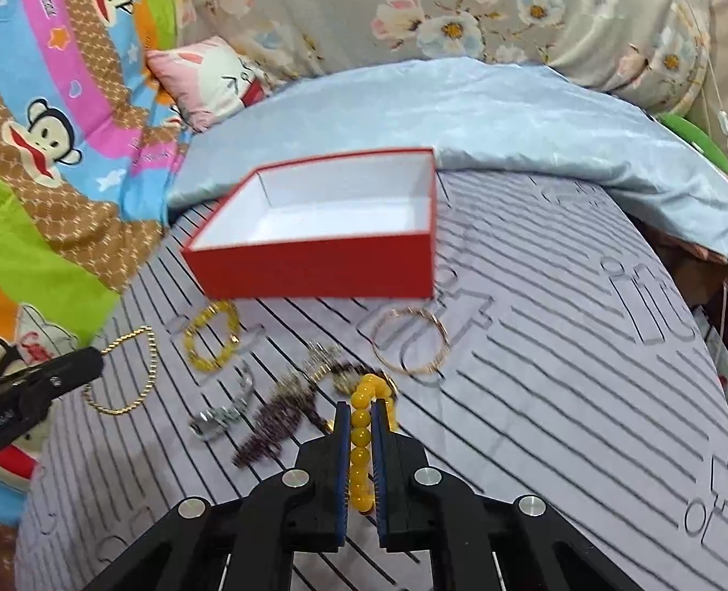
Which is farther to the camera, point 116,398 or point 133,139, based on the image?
point 133,139

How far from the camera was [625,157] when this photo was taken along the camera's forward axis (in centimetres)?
38.5

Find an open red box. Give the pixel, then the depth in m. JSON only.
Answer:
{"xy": [321, 226], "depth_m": 0.382}

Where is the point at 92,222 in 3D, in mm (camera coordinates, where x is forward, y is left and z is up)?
(410, 443, 134)

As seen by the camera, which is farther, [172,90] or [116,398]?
[172,90]

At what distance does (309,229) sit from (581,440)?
1.112ft

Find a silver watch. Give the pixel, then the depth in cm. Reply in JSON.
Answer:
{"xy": [224, 413], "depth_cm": 21.8}

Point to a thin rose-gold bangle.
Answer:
(411, 339)

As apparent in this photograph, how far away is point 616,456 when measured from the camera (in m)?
0.15

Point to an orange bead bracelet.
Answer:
[360, 443]

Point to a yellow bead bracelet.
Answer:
(213, 337)

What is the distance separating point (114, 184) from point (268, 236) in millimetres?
379

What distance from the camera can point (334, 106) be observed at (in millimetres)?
691

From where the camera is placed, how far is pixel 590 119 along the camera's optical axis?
53.6 cm

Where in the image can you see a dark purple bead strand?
[279, 418]

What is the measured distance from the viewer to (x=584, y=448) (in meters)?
0.16

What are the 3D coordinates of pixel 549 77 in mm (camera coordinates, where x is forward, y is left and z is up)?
(811, -605, 741)

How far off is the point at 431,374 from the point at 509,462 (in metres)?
0.08

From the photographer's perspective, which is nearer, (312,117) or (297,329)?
(297,329)

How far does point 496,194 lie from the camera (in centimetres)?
37.6

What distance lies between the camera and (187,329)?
0.30 meters

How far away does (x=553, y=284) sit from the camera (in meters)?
0.26

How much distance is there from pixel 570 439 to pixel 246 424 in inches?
8.80
